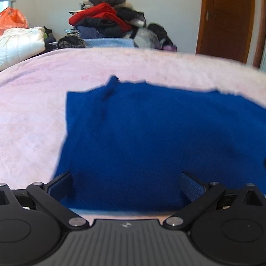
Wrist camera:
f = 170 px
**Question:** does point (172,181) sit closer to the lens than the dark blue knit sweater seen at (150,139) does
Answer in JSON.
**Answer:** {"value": true}

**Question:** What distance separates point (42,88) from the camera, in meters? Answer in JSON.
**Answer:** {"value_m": 0.329}

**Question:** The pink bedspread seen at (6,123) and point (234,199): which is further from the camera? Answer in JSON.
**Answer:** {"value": "pink bedspread seen at (6,123)"}

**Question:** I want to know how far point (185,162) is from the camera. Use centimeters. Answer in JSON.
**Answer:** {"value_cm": 16.3}

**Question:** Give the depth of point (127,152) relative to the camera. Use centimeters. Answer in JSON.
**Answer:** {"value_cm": 17.2}

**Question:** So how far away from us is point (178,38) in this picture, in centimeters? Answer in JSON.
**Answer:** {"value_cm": 205.2}

